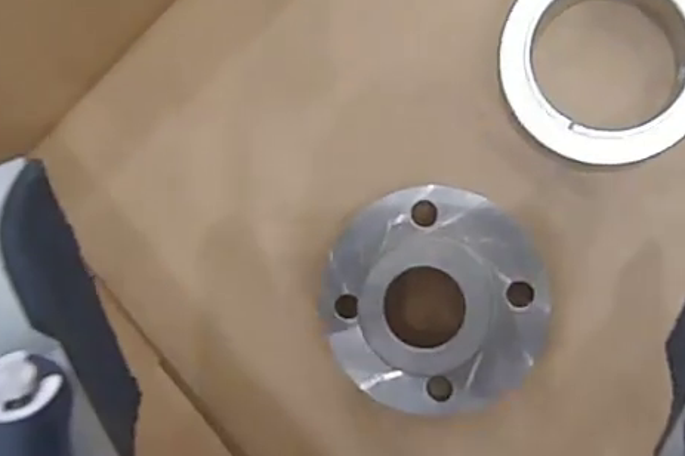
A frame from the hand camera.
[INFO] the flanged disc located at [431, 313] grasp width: 5cm.
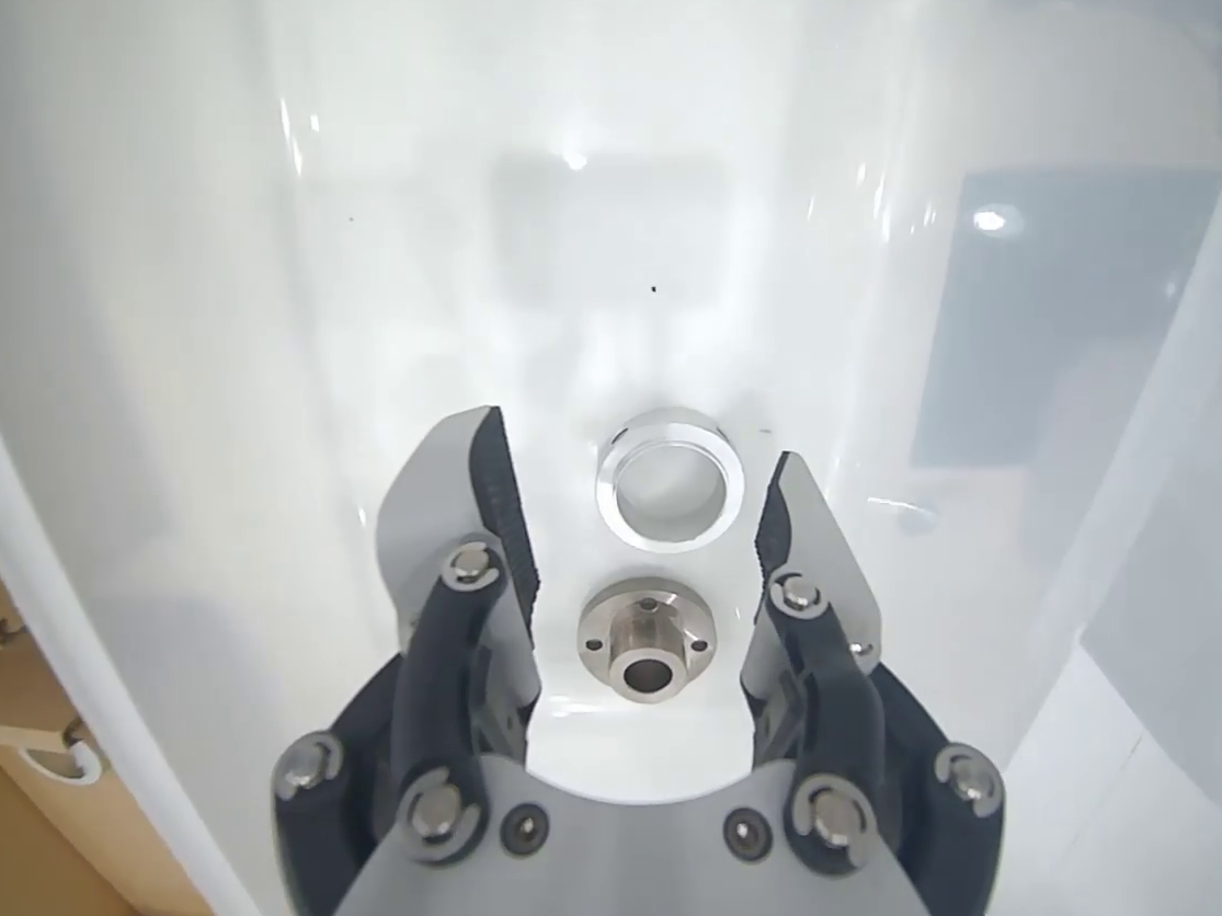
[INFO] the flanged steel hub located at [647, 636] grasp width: 5cm.
